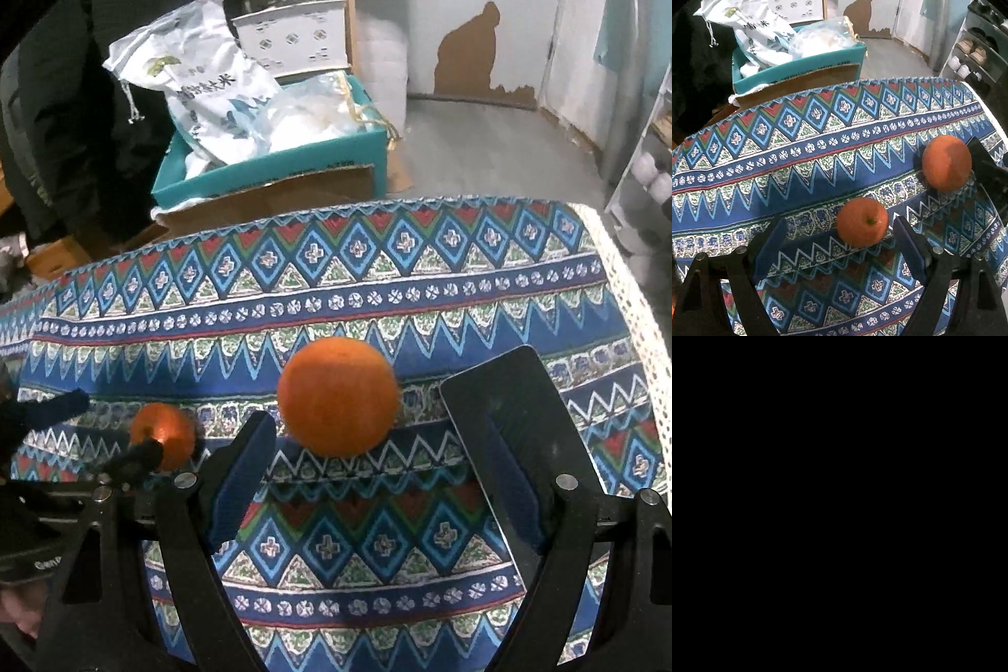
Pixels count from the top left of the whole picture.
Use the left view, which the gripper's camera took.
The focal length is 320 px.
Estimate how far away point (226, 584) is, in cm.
13.9
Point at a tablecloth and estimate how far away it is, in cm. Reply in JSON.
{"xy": [340, 289], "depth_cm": 23.3}
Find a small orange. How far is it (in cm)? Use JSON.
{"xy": [163, 436], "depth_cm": 15.3}
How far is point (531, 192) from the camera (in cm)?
87.2
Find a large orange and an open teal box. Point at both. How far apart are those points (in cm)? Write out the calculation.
Large orange: pixel (339, 397), depth: about 15.2 cm
Open teal box: pixel (268, 166), depth: about 36.9 cm
Gap across the image: about 28.7 cm
Depth gap = 36.9 - 15.2 = 21.7 cm
Total distance = sqrt(gap across the image^2 + depth gap^2) = sqrt(28.7^2 + 21.7^2) = 36.0 cm
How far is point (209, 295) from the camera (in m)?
0.232
